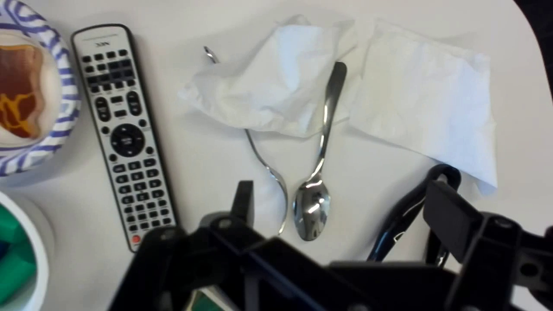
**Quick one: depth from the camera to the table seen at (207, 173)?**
31.6 centimetres.

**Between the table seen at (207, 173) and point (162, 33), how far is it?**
13.8 centimetres.

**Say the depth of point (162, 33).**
29.6 centimetres.

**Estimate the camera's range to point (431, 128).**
33.0 centimetres.

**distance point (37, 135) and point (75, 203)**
7.0 centimetres.

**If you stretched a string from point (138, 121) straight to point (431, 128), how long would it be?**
28.9 centimetres.

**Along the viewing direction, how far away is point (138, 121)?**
28.2 centimetres.

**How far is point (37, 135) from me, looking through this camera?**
28.2 centimetres.

